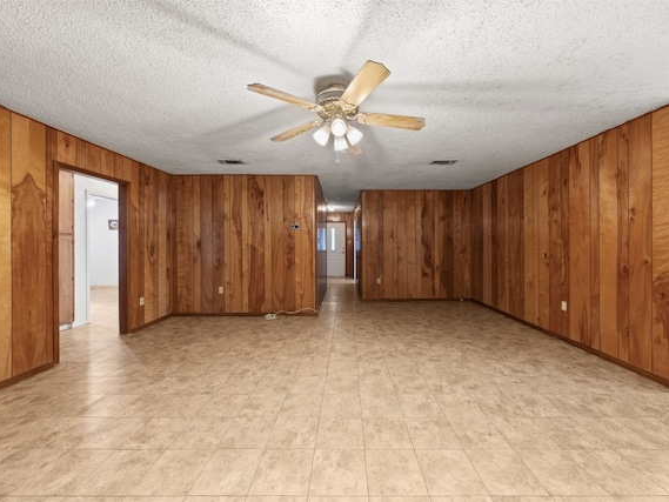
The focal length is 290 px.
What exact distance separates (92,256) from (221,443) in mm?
9700

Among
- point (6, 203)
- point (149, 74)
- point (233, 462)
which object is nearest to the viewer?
point (233, 462)

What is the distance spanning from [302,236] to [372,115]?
315 centimetres

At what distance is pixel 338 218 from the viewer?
35.9 feet

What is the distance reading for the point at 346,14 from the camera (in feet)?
4.92

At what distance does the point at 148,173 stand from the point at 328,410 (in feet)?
14.2

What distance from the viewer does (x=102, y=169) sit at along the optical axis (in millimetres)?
3575

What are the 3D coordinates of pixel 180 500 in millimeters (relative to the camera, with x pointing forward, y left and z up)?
(1375, 727, -1174)

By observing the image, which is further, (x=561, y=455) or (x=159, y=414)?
(x=159, y=414)

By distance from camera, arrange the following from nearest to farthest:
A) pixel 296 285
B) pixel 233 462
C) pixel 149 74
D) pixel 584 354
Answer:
pixel 233 462
pixel 149 74
pixel 584 354
pixel 296 285

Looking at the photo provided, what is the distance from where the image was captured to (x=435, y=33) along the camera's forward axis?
64.6 inches

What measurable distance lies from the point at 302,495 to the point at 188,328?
11.7 feet

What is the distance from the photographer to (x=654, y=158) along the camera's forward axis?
2.61m

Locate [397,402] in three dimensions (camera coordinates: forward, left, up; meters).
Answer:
(2.25, -0.48, -1.16)

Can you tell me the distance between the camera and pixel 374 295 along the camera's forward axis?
658 centimetres

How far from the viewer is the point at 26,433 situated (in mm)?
1875

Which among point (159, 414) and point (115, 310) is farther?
point (115, 310)

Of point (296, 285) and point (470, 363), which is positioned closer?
point (470, 363)

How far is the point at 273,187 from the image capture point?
5.06 meters

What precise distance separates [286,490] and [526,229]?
4.61m

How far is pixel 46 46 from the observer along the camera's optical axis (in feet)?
5.67

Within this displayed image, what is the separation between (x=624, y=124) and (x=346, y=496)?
12.9 ft

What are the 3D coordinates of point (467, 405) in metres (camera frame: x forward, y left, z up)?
(2.22, -1.00, -1.16)
